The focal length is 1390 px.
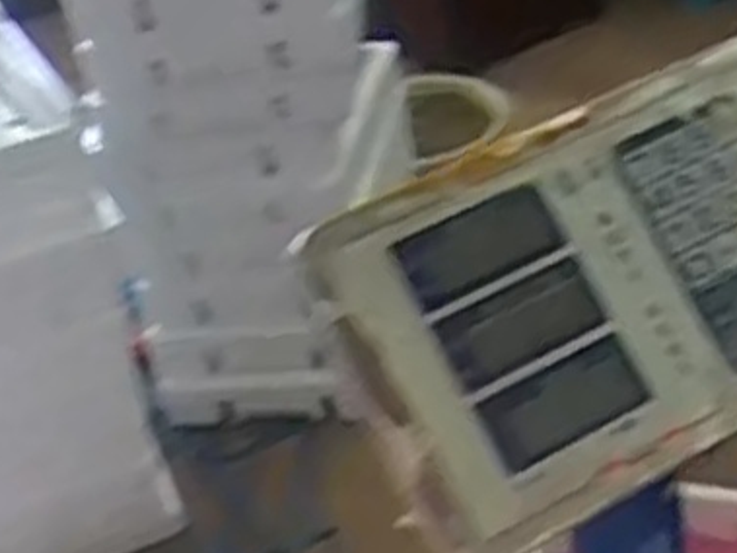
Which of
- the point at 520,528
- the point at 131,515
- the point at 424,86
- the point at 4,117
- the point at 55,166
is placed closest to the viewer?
the point at 520,528

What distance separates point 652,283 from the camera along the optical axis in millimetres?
568

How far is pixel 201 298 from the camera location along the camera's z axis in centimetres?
146.1

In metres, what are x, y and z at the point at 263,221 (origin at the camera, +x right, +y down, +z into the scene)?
(-0.106, -0.056, 1.401)

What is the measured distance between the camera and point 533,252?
563mm

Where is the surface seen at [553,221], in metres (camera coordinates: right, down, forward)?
(0.075, -0.022, 0.564)

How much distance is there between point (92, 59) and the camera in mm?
1302

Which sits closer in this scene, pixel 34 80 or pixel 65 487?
pixel 34 80

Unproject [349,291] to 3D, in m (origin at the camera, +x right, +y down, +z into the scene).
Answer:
(-0.008, 0.006, 0.538)

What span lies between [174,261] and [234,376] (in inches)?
6.32

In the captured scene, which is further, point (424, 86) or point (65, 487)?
point (424, 86)

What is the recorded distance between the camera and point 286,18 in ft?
4.179

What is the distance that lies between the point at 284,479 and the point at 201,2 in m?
0.482

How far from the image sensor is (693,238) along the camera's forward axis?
57.4 centimetres

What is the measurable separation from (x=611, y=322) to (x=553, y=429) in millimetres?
50

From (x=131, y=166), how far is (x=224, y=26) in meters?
0.184

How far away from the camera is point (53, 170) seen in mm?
1235

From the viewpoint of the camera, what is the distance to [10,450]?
1.319 m

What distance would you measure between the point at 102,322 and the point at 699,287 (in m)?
0.840

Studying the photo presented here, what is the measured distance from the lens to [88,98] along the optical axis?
1.324 metres

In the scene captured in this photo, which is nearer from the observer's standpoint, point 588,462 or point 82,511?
point 588,462

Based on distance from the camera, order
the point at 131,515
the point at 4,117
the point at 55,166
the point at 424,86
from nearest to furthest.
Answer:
the point at 4,117 → the point at 55,166 → the point at 131,515 → the point at 424,86

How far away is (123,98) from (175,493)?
0.417 meters
